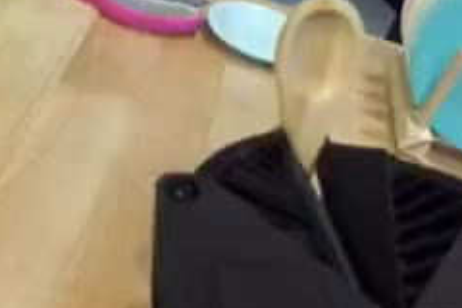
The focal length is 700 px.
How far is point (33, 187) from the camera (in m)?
0.32
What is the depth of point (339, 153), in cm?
17.7
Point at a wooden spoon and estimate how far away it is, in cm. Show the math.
Position in the image: (322, 35)
Opposite edges: (278, 84), (357, 84)
Apparent size = 357 - 278 = 79 px
Physical size ~ 2.1 cm
Distance from the camera = focal length * physical size / apparent size = 700 * 2.1 / 79 = 18.6 cm
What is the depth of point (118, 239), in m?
0.31
